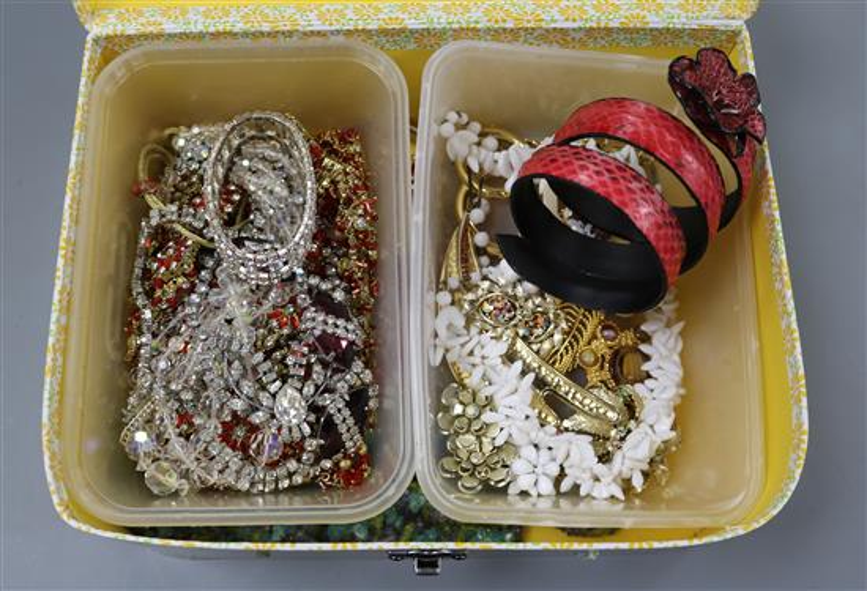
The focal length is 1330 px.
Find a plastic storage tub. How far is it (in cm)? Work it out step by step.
Pixel: (114, 234)
Edge pixels: (180, 522), (260, 44)
Size in pixels = √((260 − 180)² + (522 − 44)²) = 485 px
Physical size ≈ 17.5 cm
Distance from the camera = focal length × physical size ÷ size in pixels = 1330 × 17.5 ÷ 485 = 48.0 cm
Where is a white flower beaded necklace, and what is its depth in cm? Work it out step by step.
Pixel: (516, 380)
Edge pixels: (446, 115), (591, 497)
Size in pixels = √((591 − 446)² + (497 − 115)²) = 409 px
Physical size ≈ 14.7 cm
Distance from the camera = focal length × physical size ÷ size in pixels = 1330 × 14.7 ÷ 409 = 47.8 cm
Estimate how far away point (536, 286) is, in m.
0.49
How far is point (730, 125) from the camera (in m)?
0.44
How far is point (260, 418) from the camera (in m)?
0.46
